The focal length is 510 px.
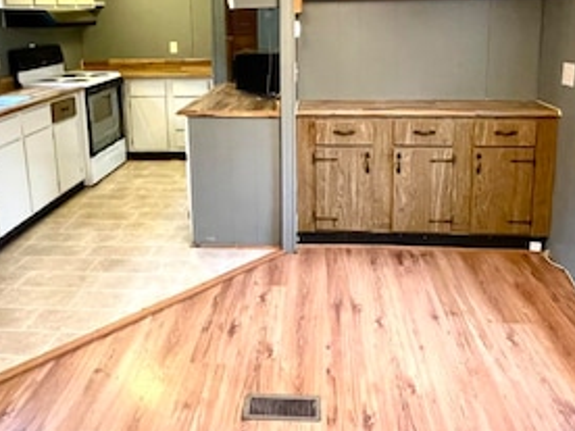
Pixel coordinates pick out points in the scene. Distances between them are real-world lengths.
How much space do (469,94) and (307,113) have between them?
117 centimetres

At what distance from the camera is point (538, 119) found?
10.0 feet

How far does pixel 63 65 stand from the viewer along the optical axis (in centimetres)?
507

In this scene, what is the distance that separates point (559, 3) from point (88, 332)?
317 cm

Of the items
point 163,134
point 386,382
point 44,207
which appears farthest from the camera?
point 163,134

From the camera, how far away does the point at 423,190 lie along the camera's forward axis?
10.8ft

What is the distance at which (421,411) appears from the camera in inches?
85.4

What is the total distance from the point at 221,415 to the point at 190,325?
63 cm

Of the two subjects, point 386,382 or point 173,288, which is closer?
point 386,382

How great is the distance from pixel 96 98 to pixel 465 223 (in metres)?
3.33

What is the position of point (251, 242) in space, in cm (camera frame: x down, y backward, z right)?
(13, -347, -24)

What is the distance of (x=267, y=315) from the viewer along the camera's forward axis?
2781 millimetres

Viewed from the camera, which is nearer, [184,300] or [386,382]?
[386,382]

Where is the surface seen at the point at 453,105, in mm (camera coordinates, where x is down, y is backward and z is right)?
(-759, -3335, 1102)

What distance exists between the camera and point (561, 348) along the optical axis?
2510 mm

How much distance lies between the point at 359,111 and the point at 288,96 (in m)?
0.46

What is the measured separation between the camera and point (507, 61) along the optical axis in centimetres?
332

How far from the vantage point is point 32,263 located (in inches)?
130

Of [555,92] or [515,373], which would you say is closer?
[515,373]

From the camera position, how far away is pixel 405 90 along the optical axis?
348 cm

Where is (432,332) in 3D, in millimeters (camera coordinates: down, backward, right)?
(516, -2642, 694)

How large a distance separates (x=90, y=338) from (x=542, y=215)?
106 inches

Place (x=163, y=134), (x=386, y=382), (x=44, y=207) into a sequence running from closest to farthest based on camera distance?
1. (x=386, y=382)
2. (x=44, y=207)
3. (x=163, y=134)
